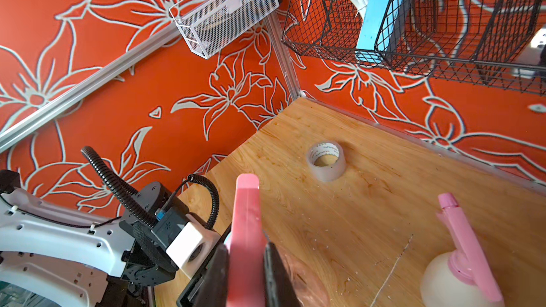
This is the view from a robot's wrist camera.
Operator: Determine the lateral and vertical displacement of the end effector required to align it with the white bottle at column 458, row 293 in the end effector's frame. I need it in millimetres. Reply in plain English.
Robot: You'd move 244 millimeters to the right and 187 millimeters down.
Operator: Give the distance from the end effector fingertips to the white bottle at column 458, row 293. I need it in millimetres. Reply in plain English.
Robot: Looks like 321 millimeters.
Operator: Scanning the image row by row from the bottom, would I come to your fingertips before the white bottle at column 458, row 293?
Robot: No.
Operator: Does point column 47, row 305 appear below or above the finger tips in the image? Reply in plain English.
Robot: In the image, point column 47, row 305 is below the finger tips.
